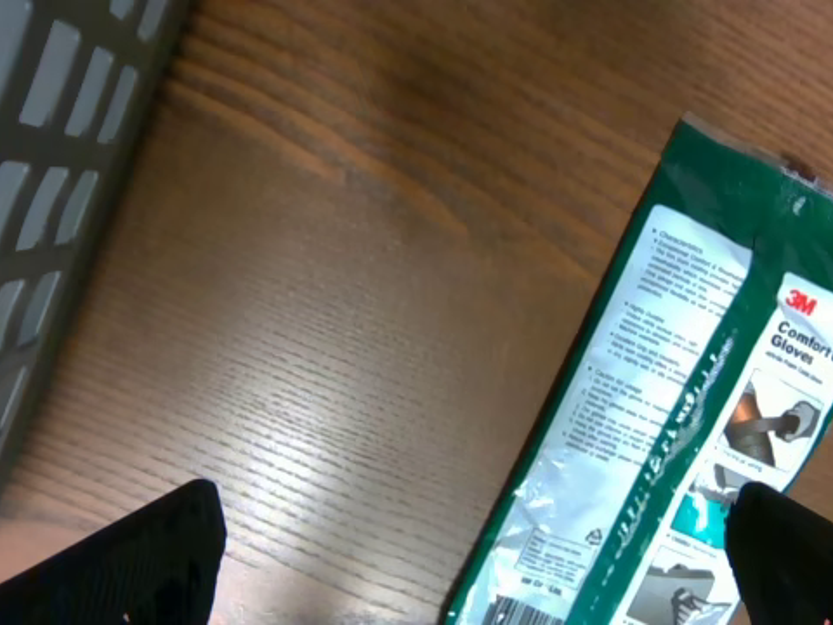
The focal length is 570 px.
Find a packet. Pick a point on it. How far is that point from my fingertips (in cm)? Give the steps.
Where the fingertips would meet: pixel (466, 513), depth ≈ 9.5 cm
Packet: pixel (754, 285), depth ≈ 25.5 cm
Forward = object depth − fingertip depth = 25.5 − 9.5 = 16.0 cm
Right of the fingertips ≈ 12.9 cm
Down from the fingertips ≈ -4.7 cm
Distance = √(forward² + right² + down²) = √(16.0² + 12.9² + (-4.7)²) = 21.1 cm
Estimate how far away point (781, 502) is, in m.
0.079
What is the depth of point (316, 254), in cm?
24.6
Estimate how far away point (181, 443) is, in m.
0.252
